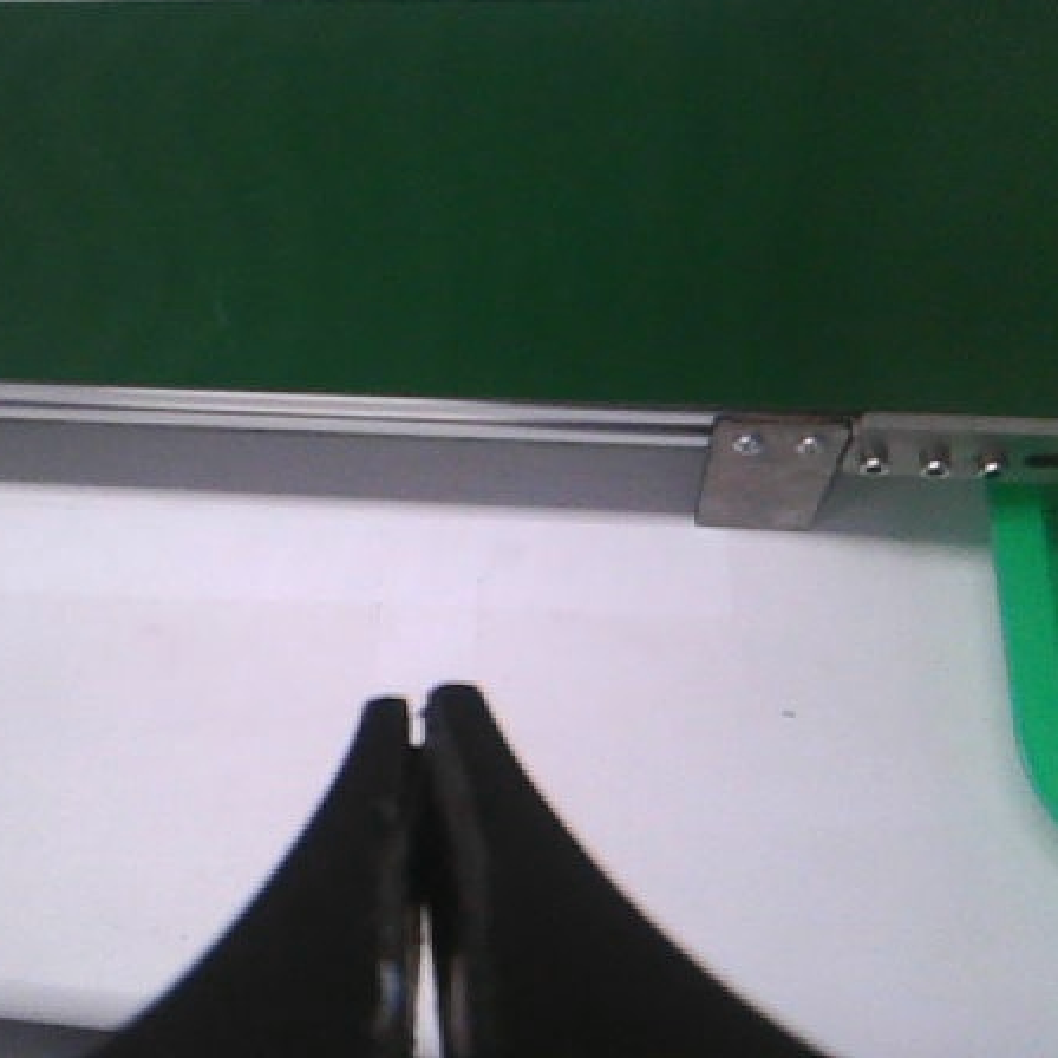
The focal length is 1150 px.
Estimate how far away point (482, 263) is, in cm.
31.0
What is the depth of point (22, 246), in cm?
33.0
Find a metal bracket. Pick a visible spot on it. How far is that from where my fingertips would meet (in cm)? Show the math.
Where the fingertips would meet: at (436, 780), depth ≈ 11.7 cm
Metal bracket: at (768, 468), depth ≈ 30.3 cm
Ahead = object depth - fingertip depth = 30.3 - 11.7 = 18.6 cm
Right of the fingertips ≈ 8.8 cm
Down from the fingertips ≈ -3.1 cm
Distance = √(ahead² + right² + down²) = √(18.6² + 8.8² + (-3.1)²) = 20.8 cm
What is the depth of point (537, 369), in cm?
29.5
